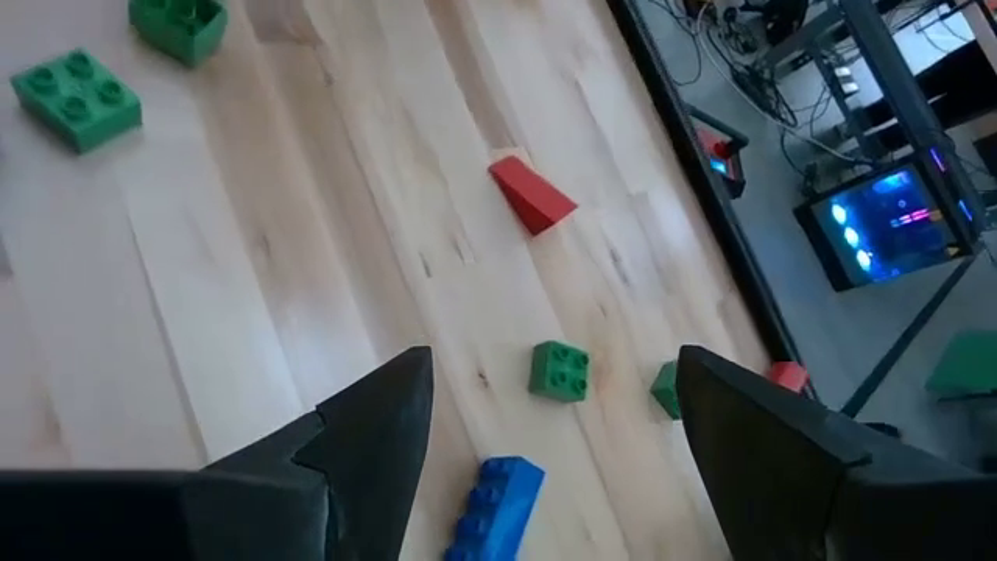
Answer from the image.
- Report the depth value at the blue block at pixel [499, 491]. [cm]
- ~26.3 cm
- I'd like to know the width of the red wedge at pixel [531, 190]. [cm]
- ~3.4 cm
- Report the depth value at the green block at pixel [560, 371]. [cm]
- ~31.6 cm
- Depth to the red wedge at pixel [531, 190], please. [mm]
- ~361 mm
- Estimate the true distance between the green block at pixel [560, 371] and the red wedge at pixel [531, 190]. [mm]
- ~130 mm
